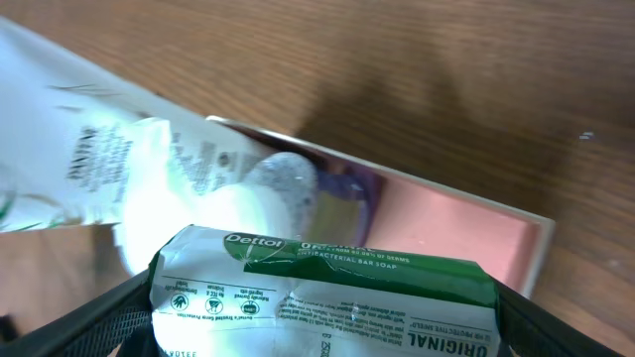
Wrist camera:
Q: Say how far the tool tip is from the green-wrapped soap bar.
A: about 2.4cm
